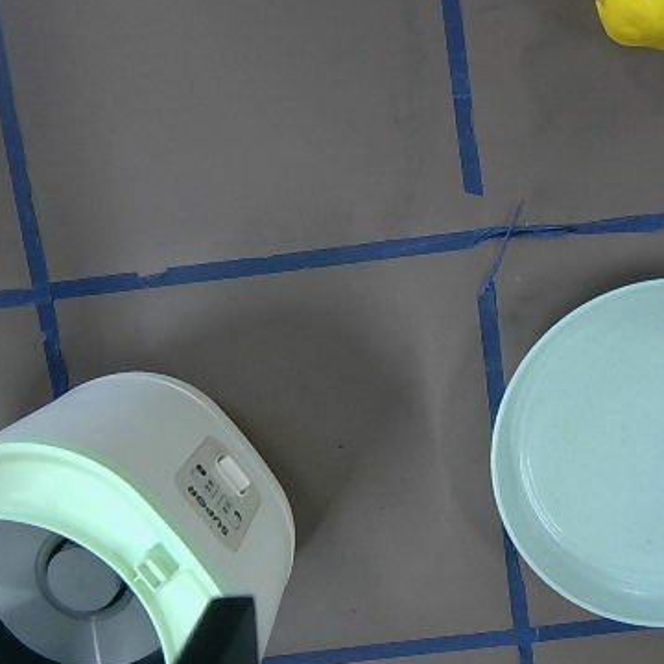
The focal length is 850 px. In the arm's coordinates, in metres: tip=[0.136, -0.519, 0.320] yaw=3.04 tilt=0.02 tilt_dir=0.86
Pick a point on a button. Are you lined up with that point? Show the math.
Button: pixel (229, 467)
Going straight down, the gripper lands at: (477, 343)
Offset right in the picture: about -0.122 m
Offset up in the picture: about -0.047 m
Picture right, in the arm's axes = (cos(yaw), sin(yaw)) = (cos(3.04), sin(3.04)) = (-0.995, 0.101)
Picture up, in the arm's axes = (-sin(yaw), cos(yaw)) = (-0.101, -0.995)
Move = offset right * picture right + offset up * picture up = -0.122 * (-0.995, 0.101) + (-0.047) * (-0.101, -0.995) = (0.126, 0.034) m
New position = tip + move = (0.136, -0.519) + (0.126, 0.034) = (0.262, -0.485) m
Length of the move = sqrt(0.126^2 + 0.034^2) = 0.131 m
Lined up (within 0.02 m)? 0.131 >= 0.02, so no
